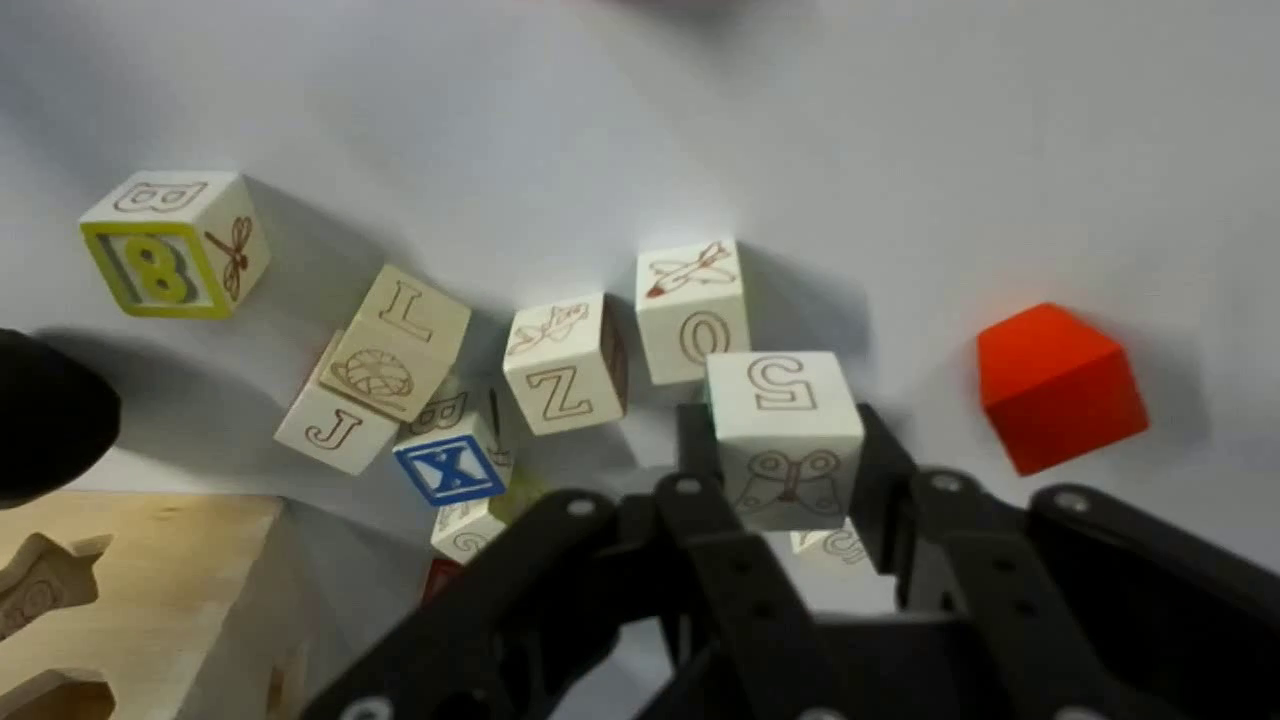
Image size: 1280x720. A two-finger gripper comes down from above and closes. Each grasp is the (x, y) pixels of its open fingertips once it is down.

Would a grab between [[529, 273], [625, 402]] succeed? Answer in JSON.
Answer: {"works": true}

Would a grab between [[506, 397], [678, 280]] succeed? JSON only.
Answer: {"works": false, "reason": "blocked"}

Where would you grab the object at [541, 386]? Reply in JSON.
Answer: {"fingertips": [[540, 246], [625, 422]]}

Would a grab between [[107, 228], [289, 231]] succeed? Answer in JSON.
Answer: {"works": true}

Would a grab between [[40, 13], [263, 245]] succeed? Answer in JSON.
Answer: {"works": false, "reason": "finger_hits_object"}

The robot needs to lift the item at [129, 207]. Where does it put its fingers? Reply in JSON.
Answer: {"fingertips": [[85, 123], [285, 318]]}

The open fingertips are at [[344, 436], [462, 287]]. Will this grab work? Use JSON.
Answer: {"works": true}

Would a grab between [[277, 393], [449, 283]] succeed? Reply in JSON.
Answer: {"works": true}

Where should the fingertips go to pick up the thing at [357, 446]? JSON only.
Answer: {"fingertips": [[261, 372], [487, 316]]}

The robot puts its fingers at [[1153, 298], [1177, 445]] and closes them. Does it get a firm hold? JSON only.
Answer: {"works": false, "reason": "slips"}

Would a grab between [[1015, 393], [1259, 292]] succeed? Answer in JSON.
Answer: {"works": false, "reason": "finger_hits_object"}

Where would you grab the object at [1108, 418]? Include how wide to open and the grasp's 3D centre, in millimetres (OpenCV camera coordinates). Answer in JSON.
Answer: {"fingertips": [[940, 400], [1130, 314]], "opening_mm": 63, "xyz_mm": [128, -2, 243]}

